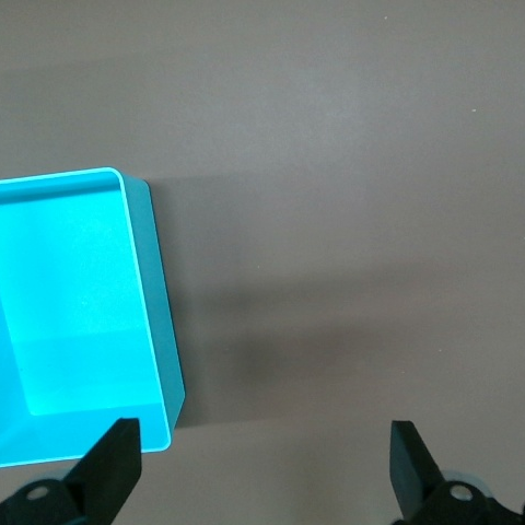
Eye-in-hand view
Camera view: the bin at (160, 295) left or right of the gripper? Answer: left
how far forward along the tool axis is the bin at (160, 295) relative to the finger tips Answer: ~34.2 cm
